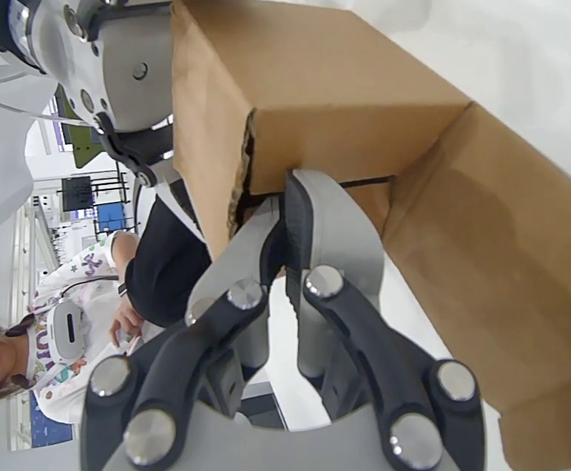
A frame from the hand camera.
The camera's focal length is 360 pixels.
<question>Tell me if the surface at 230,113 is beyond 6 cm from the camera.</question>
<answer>yes</answer>
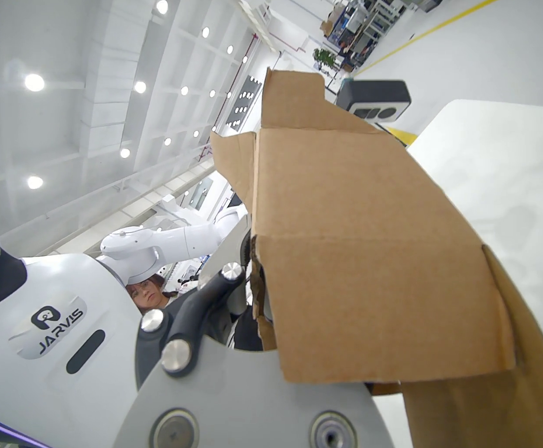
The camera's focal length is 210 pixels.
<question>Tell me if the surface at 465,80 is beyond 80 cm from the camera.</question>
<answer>yes</answer>
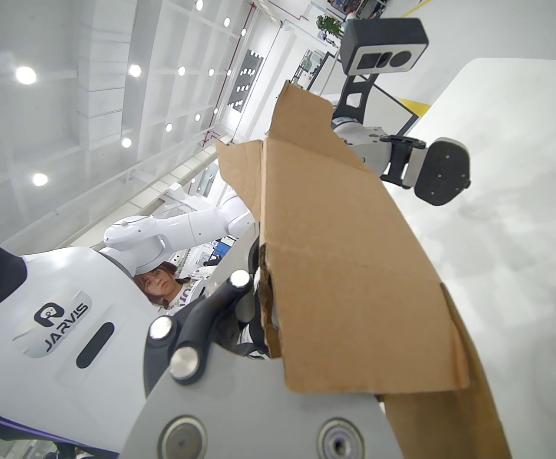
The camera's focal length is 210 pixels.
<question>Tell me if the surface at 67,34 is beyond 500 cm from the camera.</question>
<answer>no</answer>
